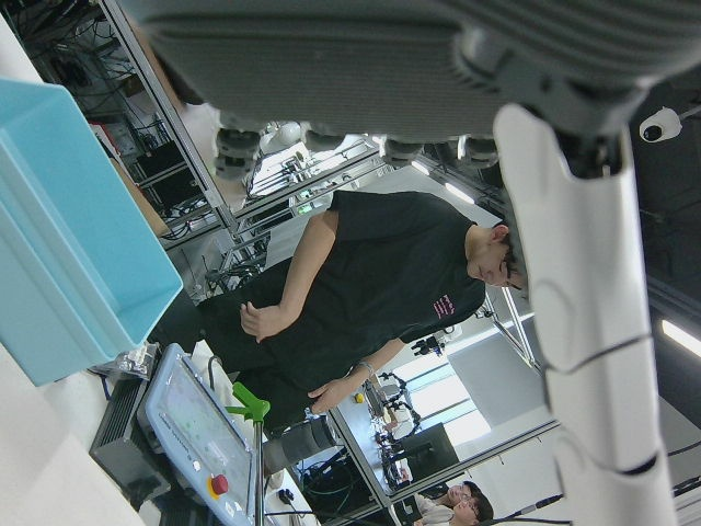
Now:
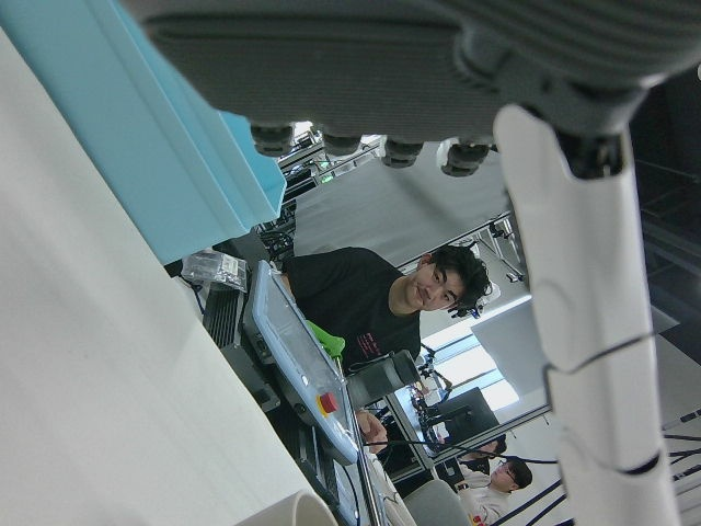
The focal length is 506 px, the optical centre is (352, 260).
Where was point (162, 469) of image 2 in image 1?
out of view
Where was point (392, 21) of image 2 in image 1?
on the gripper
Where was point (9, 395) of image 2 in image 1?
out of view
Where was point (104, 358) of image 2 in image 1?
out of view
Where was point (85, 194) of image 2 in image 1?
out of view
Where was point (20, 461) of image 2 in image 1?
out of view
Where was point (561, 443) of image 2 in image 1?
on the gripper
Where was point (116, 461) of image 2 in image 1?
out of view
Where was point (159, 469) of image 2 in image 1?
out of view
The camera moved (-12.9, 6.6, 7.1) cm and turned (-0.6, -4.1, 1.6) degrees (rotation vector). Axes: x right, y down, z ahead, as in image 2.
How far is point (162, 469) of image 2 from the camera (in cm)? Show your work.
In image 1: out of view, so can't triangulate
Estimated depth ≈ 28.6 cm
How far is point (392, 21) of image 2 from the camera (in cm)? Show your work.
In image 1: it moves with the camera, so can't triangulate
Estimated depth ≈ 7.0 cm
